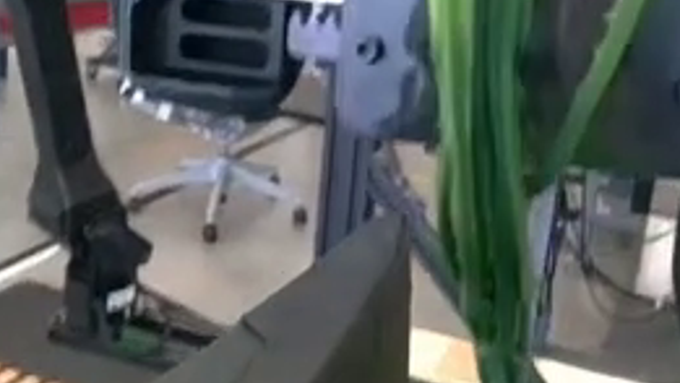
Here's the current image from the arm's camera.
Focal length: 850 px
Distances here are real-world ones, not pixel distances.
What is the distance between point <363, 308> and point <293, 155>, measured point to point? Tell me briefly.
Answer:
Going straight from point <363, 308> to point <293, 155> covers 3.99 metres.
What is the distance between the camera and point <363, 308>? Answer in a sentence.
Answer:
From where the picture was taken, point <363, 308> is about 0.08 metres away.
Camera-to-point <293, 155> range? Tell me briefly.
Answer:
Point <293, 155> is at a depth of 4.06 metres.
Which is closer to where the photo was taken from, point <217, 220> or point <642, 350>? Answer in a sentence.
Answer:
Between point <217, 220> and point <642, 350>, the one closer to the camera is point <642, 350>.
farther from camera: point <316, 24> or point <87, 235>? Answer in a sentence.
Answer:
From the camera's viewpoint, the farther of point <316, 24> and point <87, 235> is point <87, 235>.
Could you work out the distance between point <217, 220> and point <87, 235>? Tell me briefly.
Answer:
The distance of point <217, 220> from point <87, 235> is about 2.53 metres.
